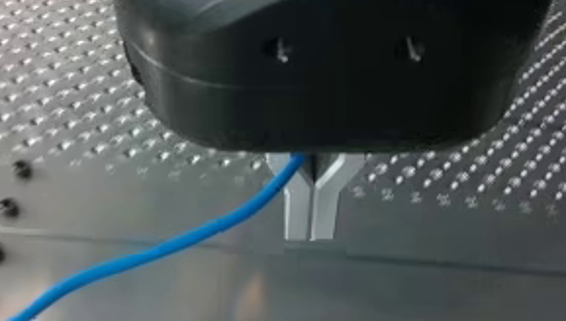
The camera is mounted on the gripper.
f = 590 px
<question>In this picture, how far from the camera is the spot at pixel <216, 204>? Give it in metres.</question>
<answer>0.36</answer>
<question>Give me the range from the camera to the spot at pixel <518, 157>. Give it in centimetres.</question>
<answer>45</answer>
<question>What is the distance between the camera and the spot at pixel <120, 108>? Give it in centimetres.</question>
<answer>40</answer>
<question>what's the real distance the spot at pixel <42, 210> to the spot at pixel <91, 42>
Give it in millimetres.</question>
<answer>171</answer>
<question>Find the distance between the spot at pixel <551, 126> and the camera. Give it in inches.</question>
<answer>20</answer>
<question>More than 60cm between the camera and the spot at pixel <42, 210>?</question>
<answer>No</answer>
